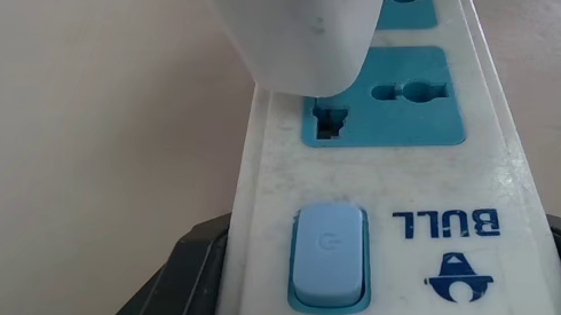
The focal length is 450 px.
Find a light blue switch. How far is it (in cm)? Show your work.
Pixel: (329, 242)
Edge pixels: (293, 254), (364, 254)
Apparent size = 364 - 293 = 71 px
Real size ~ 1.1 cm
Depth = focal length * real size / apparent size = 450 * 1.1 / 71 = 7.0 cm
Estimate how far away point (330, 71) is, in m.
0.08
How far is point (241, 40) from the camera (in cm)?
7.8
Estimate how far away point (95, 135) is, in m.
0.15
